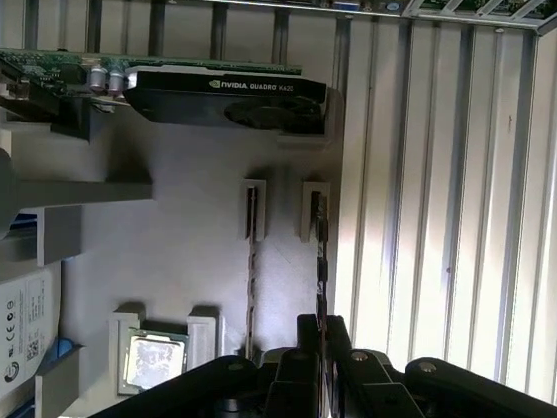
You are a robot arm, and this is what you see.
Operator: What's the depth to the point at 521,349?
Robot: 0.252m
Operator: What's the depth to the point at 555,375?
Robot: 0.253m
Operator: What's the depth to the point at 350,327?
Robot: 0.253m
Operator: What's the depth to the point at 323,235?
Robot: 0.207m
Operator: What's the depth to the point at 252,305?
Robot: 0.249m
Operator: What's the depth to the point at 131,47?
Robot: 0.247m
